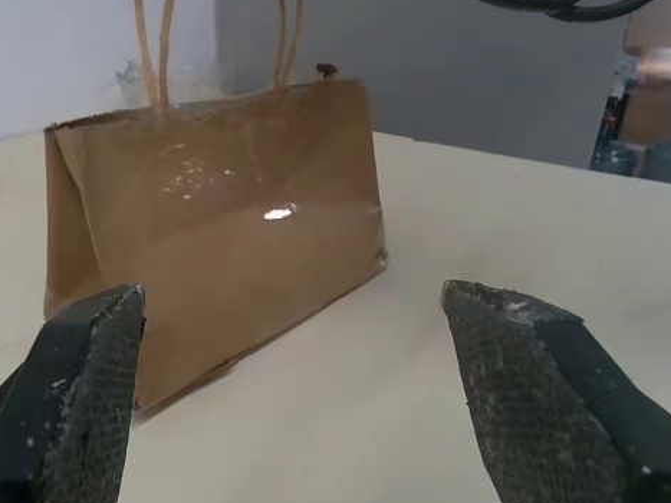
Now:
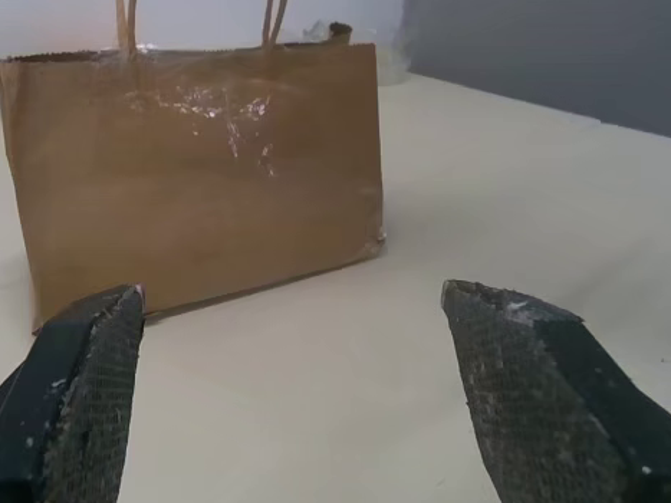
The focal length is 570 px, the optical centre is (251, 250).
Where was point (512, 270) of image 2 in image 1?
[360, 315]
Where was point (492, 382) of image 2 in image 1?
on the gripper
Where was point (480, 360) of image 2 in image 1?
on the gripper
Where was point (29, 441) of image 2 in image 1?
on the gripper
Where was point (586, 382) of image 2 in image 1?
on the gripper
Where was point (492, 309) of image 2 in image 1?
on the gripper
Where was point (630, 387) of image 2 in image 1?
on the gripper
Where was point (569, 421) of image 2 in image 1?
on the gripper
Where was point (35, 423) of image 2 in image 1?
on the gripper
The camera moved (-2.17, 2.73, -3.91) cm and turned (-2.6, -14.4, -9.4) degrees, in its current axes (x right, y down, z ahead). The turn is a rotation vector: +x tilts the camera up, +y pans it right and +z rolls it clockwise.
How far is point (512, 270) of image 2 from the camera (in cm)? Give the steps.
In image 1: (360, 315)
Lens distortion: small
Corrected for the turn = (360, 315) rotated by (2.6, 14.4, 9.4) degrees = (506, 324)
Disparity in y = 324 - 270 = 54 px
Pixels from centre = 324 - 250 = 74 px
Depth = (focal length * move down - pixels from centre * move ahead) / disparity = (570 * 2.73 - 74 * (-3.91)) / 54 = (1556.1 - (-289.34)) / 54 = 1845.44 / 54 = 34.2 cm
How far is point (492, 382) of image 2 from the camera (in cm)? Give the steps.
In image 1: it moves with the camera, so can't triangulate
Depth by eye ≈ 8.4 cm
